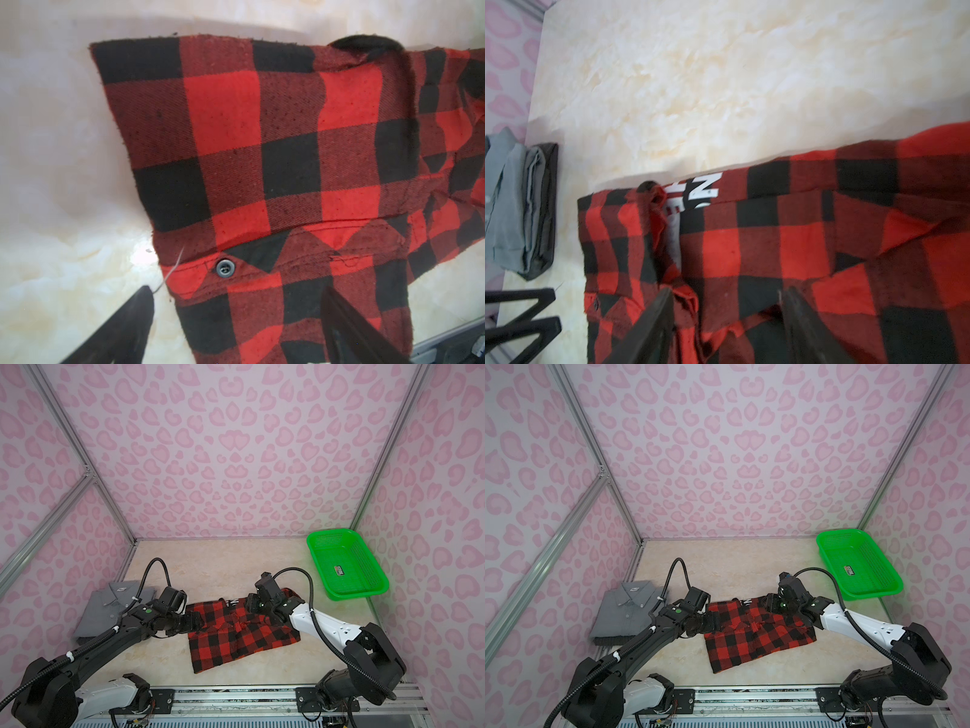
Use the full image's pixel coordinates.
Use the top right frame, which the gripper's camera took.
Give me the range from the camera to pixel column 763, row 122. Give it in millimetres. ~203 millimetres.
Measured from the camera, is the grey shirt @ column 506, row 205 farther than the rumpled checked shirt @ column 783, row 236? Yep.
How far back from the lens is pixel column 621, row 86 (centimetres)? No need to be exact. ~32 centimetres.
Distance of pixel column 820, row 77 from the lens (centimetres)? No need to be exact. ~18 centimetres.
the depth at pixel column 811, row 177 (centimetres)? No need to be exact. ~17 centimetres.
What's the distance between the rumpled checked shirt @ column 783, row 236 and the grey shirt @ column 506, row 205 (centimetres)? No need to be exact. ~46 centimetres.
